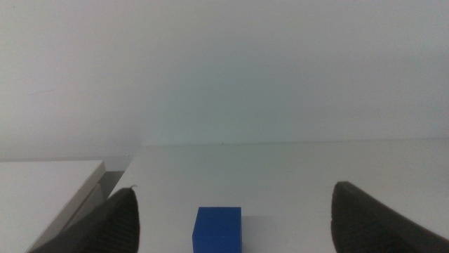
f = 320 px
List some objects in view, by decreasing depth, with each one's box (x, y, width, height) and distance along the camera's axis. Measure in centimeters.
1. white cabinet: [0, 161, 105, 92]; 49.8 cm
2. white cabinet: [114, 140, 335, 113]; 49.2 cm
3. blue box: [192, 207, 50, 46]; 34.6 cm

